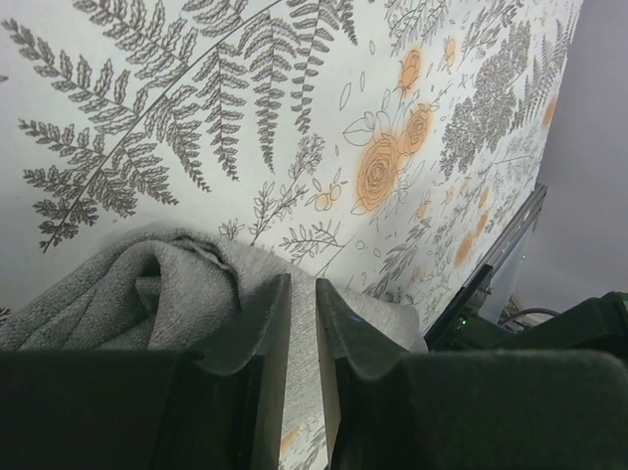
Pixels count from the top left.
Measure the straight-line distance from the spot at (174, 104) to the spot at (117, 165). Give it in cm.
Approximately 2.5 cm.

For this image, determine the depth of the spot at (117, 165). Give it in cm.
Close to 10.9 cm.

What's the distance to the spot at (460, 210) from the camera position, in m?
About 0.348 m.

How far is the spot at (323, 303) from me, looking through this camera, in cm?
Somewhere near 11.1 cm.

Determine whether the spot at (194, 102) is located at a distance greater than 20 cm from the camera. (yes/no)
no

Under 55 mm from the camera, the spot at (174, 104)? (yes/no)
no

